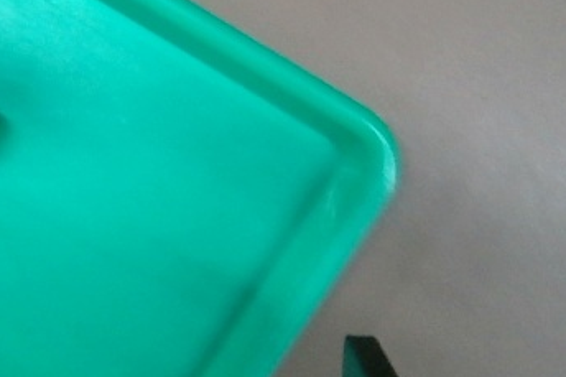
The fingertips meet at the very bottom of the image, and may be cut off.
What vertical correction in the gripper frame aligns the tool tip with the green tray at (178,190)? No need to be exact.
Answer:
Up 2 cm
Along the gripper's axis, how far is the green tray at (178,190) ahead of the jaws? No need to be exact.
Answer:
15 cm
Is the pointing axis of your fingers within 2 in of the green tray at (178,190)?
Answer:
Yes
